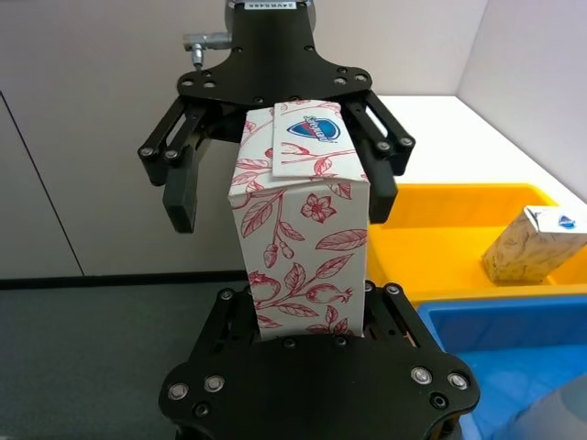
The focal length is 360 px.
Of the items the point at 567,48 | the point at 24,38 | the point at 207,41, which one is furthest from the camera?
the point at 24,38

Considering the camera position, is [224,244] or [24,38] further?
[224,244]

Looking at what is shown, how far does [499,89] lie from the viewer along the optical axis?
2.420 ft

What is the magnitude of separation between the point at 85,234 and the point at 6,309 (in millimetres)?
376

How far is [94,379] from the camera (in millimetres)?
919

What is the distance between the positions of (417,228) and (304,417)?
0.408 m

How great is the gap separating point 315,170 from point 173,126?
77 millimetres

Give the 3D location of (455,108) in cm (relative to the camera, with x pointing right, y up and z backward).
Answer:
(36.4, 25.0, -81.4)

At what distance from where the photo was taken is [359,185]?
99mm

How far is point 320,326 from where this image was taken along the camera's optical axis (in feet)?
0.416

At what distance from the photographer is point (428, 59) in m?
0.808

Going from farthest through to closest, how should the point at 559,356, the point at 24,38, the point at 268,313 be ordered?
the point at 24,38
the point at 559,356
the point at 268,313

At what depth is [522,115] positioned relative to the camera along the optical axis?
682 mm

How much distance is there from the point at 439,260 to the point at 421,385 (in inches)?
14.05

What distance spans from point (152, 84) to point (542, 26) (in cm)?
74.2

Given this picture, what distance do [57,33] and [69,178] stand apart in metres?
0.342

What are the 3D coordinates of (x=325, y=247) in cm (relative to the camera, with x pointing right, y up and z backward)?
(0.9, -0.9, -11.0)

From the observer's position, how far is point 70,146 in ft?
2.710

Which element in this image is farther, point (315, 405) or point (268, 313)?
point (268, 313)

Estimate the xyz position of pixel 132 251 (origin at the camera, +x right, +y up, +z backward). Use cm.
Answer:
(-48.0, -9.9, -106.1)

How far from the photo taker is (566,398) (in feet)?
0.661

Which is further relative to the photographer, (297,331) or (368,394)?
(297,331)

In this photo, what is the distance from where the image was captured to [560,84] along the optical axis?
0.592 m
